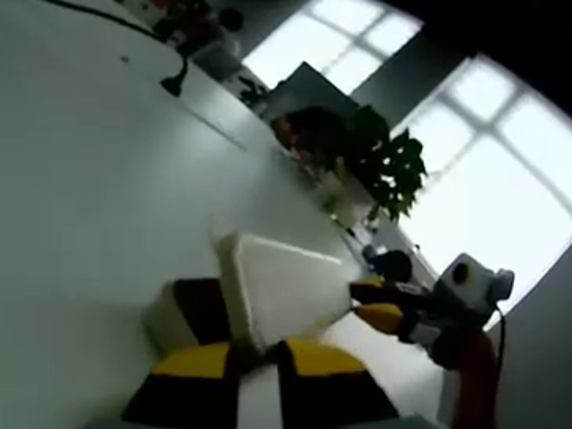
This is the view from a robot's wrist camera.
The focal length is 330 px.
Q: Based on this photo, what's the distance between point column 150, row 237 and point column 498, row 160 (inches)?
A: 107.7 inches
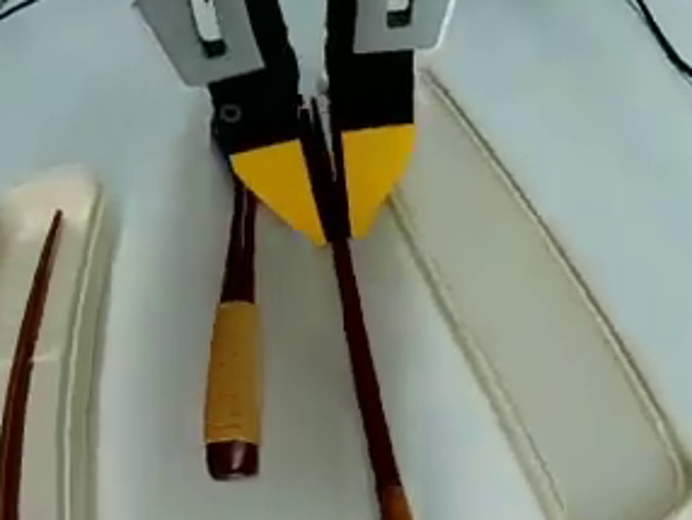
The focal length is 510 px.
Q: Based on this photo, what's the distance between point column 482, row 291 and point column 373, row 320 (inches)?
A: 1.6 inches
